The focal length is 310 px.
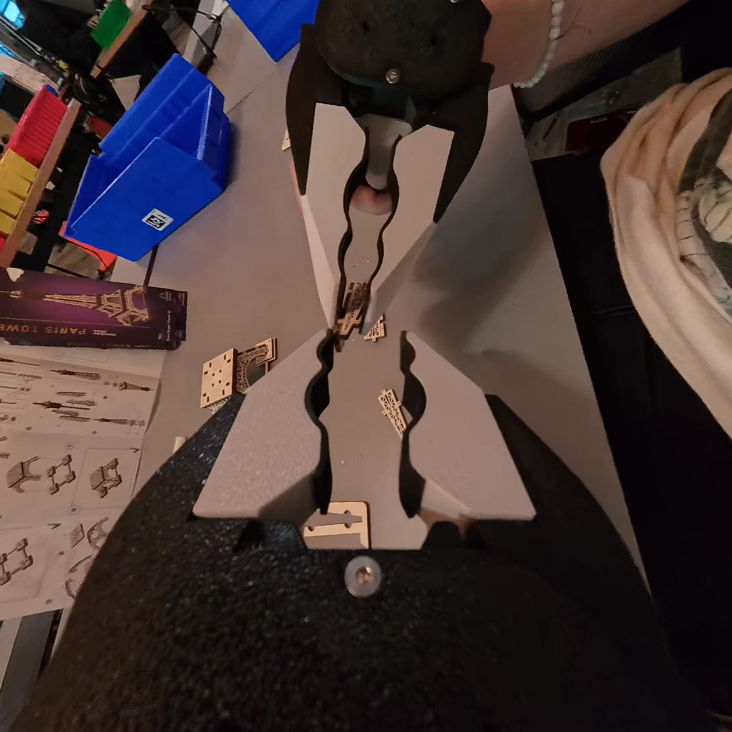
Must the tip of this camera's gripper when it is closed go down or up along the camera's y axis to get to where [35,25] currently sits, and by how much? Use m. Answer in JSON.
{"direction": "up", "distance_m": 2.514}

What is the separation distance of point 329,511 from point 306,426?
0.174m

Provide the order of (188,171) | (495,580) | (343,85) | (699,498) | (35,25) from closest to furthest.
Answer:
(495,580) → (343,85) → (699,498) → (188,171) → (35,25)

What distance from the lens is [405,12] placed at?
0.433 feet

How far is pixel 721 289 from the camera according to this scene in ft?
0.573

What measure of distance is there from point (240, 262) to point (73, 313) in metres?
0.204

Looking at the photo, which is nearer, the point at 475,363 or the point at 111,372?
the point at 475,363

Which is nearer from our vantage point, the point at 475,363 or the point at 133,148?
the point at 475,363

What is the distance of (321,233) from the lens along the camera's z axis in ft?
0.476

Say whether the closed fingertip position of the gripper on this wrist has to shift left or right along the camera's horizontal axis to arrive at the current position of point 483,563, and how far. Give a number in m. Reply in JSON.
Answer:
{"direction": "right", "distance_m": 0.020}

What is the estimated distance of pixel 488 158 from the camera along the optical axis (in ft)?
0.829

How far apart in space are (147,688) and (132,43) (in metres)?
3.779

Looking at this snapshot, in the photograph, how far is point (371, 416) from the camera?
238 millimetres

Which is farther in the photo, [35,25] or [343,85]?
[35,25]

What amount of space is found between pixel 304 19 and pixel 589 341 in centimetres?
65.1

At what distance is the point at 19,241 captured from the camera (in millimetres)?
1323

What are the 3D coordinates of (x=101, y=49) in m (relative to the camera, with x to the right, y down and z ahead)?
(-1.949, -2.335, 2.268)

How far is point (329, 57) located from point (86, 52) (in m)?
3.858

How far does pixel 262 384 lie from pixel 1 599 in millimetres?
384

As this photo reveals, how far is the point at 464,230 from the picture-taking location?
0.244 metres

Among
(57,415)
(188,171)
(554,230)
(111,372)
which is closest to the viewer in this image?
(554,230)

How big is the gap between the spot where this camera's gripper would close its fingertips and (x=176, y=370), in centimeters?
35.6

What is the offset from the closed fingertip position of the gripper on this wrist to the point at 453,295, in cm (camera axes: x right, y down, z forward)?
(6.7, -3.9, 8.0)

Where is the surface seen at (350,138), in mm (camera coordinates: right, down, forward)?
(-7, -105, 141)

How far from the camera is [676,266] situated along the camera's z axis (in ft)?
0.634

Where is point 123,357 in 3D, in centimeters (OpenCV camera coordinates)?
(-31.6, -1.1, 39.9)

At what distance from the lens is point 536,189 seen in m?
0.223
